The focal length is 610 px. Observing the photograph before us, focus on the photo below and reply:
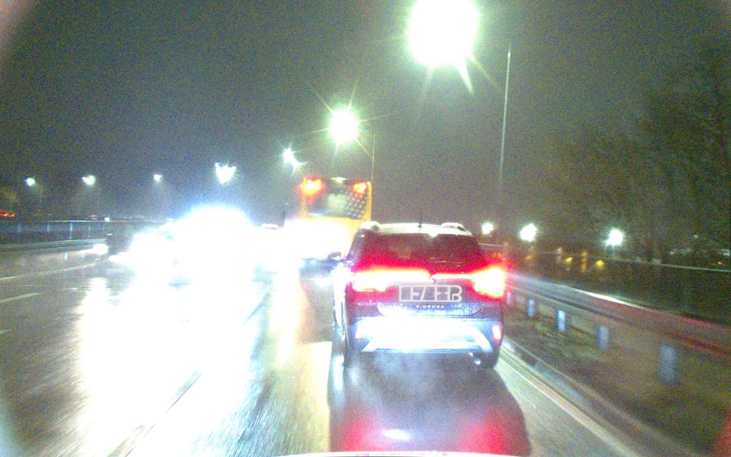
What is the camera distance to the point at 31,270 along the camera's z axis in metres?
16.8

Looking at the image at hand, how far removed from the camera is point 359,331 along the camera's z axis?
5.70 meters

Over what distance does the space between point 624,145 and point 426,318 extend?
1769cm

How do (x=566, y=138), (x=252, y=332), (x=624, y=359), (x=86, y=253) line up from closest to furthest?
(x=624, y=359) < (x=252, y=332) < (x=86, y=253) < (x=566, y=138)

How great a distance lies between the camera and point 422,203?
5.86 meters

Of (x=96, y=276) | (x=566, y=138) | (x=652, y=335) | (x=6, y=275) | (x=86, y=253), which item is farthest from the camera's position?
(x=566, y=138)

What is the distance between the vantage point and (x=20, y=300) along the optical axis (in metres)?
11.5

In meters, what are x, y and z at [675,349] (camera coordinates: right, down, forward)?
(2.78, 1.08, 5.61)

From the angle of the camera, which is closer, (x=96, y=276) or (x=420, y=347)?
(x=420, y=347)

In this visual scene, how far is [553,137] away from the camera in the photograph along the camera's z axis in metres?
23.4

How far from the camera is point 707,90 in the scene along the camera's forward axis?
1951cm

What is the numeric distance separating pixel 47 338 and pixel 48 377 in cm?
223

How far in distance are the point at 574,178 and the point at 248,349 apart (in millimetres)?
17884

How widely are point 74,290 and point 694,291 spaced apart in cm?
1231

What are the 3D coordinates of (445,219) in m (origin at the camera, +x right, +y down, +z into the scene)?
(0.72, -0.05, 5.99)

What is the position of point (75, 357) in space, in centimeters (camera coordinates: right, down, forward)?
(-331, 142, 688)

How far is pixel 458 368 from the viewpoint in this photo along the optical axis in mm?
6105

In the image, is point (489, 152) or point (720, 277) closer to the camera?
point (489, 152)

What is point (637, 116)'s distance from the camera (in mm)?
21727

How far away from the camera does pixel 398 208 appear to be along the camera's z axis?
584 centimetres

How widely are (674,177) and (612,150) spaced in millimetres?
2155

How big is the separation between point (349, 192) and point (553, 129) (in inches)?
330
